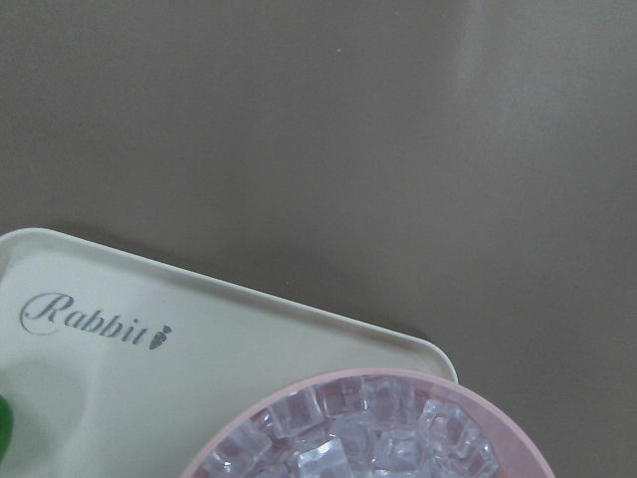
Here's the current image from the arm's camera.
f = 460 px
The depth of pixel (429,165) is 32.4 centimetres.
Relative to the camera, pixel (532,210) sits at a depth of 33.4 centimetres.
The camera is separated from pixel (178,127) by 29.9 centimetres.
Relative to the camera, pixel (91,246) sits at a depth of 27.5 centimetres.
